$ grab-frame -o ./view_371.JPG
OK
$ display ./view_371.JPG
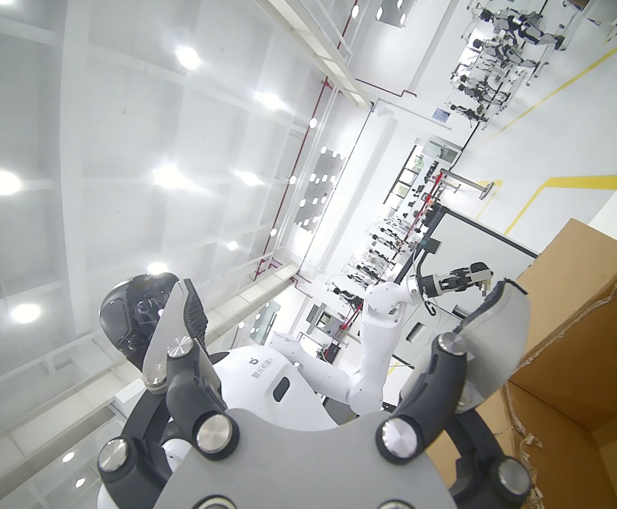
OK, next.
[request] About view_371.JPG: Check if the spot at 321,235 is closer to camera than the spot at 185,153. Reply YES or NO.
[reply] NO
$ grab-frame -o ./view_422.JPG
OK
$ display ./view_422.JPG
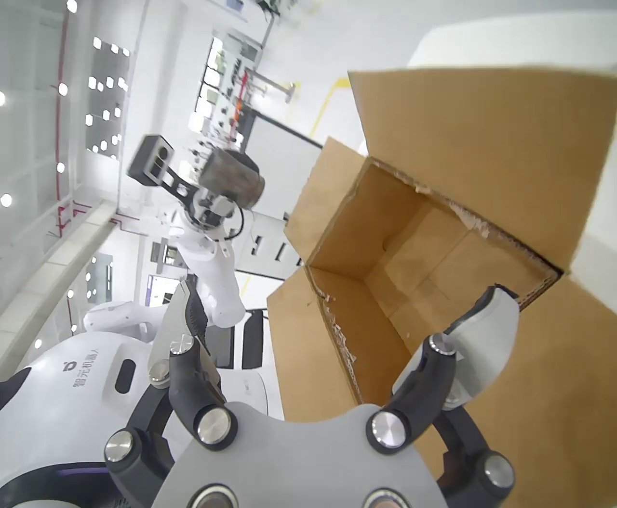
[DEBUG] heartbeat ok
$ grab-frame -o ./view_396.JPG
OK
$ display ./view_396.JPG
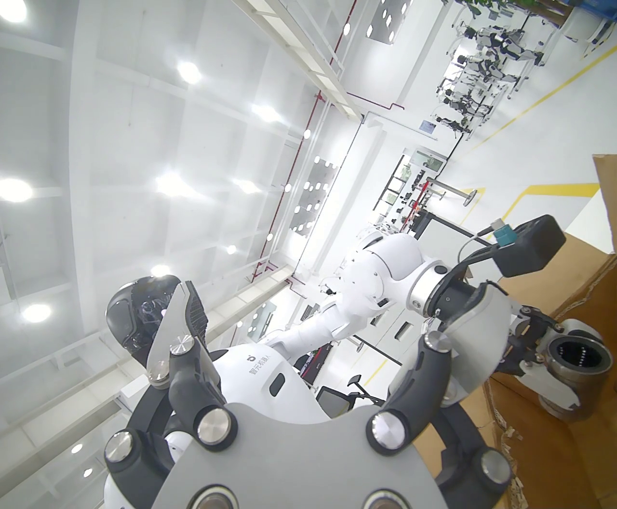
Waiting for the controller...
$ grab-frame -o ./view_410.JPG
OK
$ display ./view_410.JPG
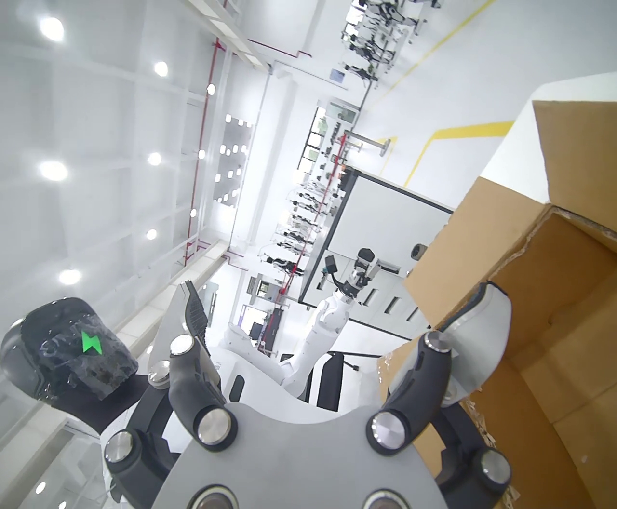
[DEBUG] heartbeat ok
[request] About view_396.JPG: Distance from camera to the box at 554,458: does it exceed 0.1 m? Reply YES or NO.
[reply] YES
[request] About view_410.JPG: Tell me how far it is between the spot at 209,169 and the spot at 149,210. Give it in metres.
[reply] 1.71 m
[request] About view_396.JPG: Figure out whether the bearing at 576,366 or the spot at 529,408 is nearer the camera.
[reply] The bearing at 576,366
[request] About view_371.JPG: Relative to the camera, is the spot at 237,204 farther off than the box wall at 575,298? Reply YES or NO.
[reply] YES
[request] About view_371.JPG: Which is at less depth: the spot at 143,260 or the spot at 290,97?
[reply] The spot at 143,260
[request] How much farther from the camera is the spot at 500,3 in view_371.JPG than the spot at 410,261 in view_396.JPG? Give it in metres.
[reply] 2.84 m
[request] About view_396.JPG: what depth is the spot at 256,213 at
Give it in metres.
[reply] 4.74 m
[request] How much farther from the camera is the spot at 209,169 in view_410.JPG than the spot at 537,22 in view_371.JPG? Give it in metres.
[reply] 2.08 m
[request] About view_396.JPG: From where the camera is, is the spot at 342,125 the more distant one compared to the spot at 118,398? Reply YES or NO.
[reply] YES
